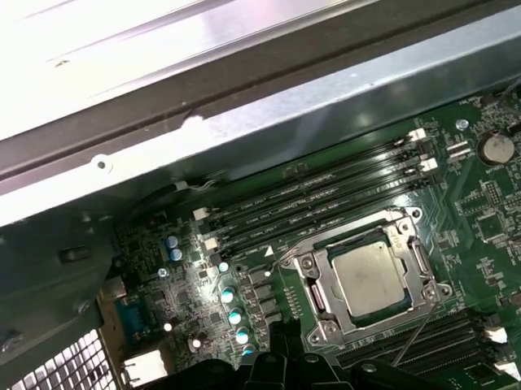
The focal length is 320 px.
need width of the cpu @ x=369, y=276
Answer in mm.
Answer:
Roughly 43 millimetres.
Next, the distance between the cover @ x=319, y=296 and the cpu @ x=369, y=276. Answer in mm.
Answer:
roughly 36 millimetres
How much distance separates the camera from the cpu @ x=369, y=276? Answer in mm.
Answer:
210 millimetres, roughly.
